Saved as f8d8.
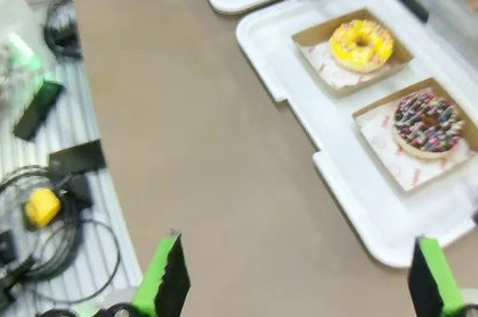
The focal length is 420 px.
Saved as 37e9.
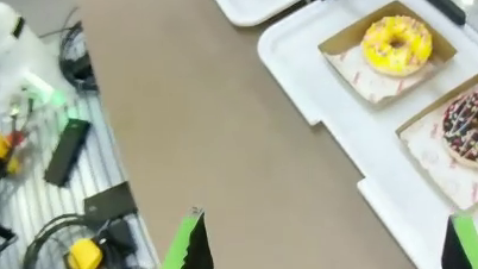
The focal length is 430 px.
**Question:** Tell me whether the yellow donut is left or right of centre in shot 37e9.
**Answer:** Right.

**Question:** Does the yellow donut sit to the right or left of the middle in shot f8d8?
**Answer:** Right.

